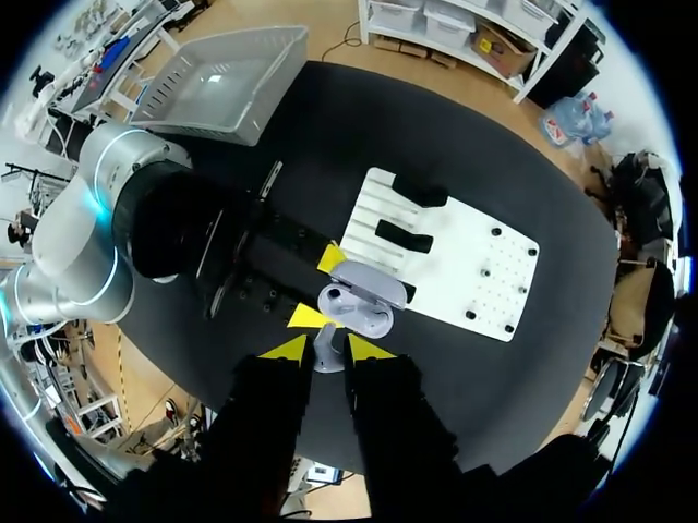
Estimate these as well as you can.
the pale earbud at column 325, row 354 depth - 98 millimeters
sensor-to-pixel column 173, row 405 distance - 1196 millimeters
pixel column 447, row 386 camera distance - 272 millimeters
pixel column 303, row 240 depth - 149 millimeters
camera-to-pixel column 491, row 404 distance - 259 millimeters
